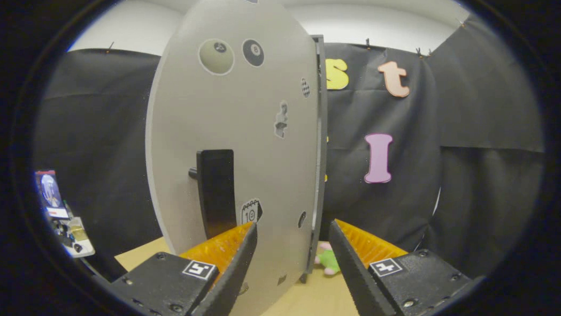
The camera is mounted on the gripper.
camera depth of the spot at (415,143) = 729 mm.
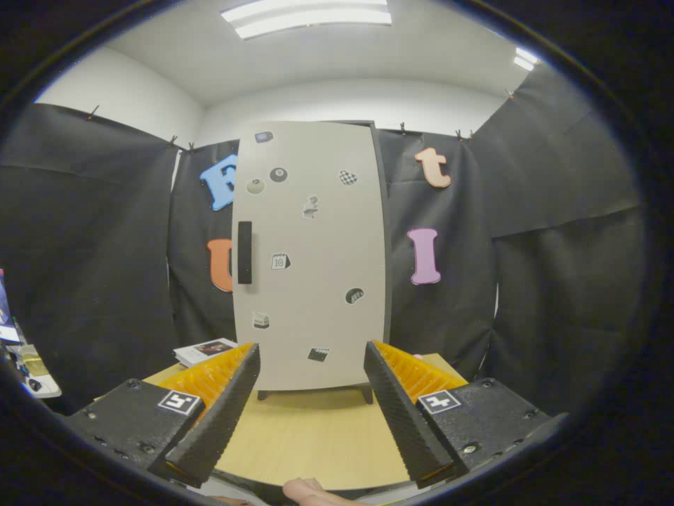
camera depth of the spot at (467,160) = 1026 mm.
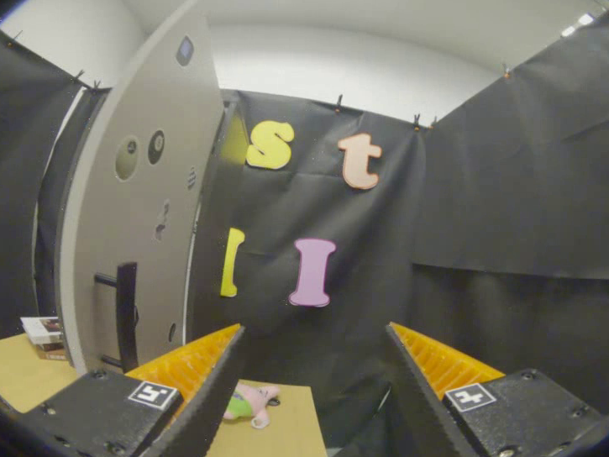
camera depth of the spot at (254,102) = 1088 mm.
